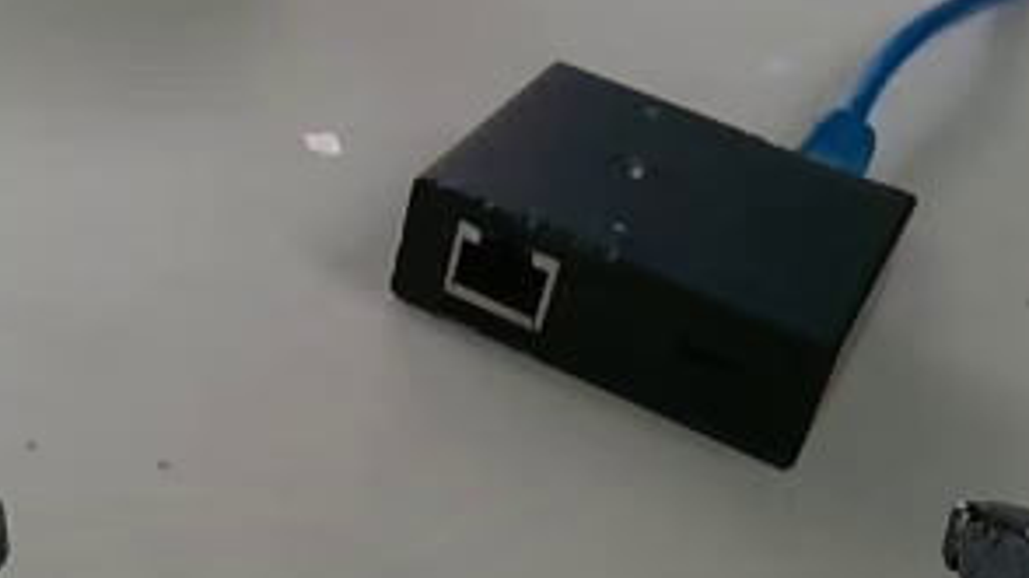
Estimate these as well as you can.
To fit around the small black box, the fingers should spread 5.5cm.
